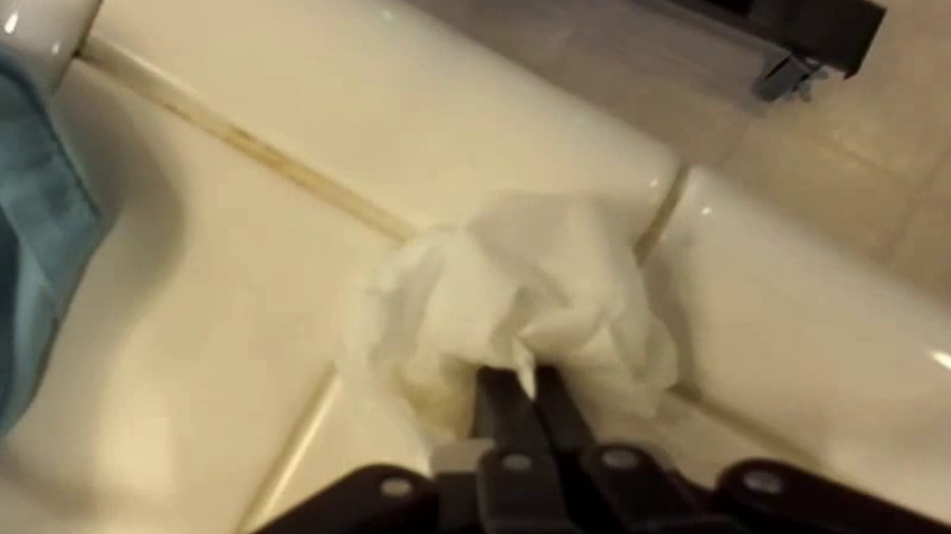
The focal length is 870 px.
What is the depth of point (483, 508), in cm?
11.3
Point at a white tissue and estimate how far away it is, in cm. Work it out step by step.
Position in the image: (512, 293)
Endpoints: (345, 339), (646, 295)
Span in the image = √((646 − 345)² + (339 − 295)²) = 304 px
Physical span ≈ 5.6 cm
Depth = focal length × physical span / span in the image = 870 × 5.6 / 304 = 16.0 cm
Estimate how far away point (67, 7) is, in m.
0.185
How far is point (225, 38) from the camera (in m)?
0.181
